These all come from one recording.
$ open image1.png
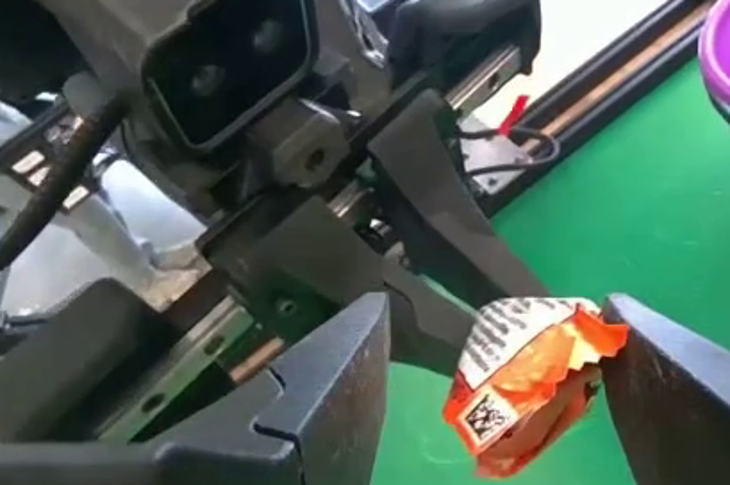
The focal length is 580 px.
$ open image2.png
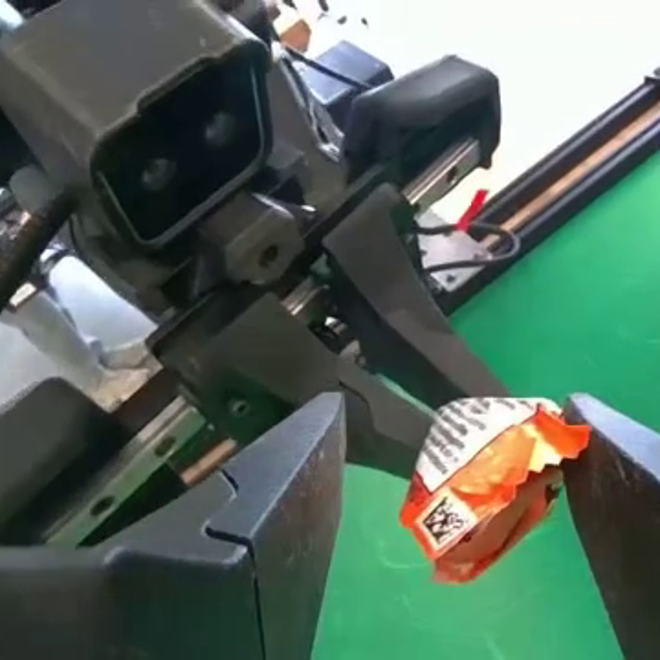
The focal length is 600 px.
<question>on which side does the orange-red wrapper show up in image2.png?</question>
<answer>Right.</answer>
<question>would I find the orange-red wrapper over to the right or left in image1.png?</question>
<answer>Right.</answer>
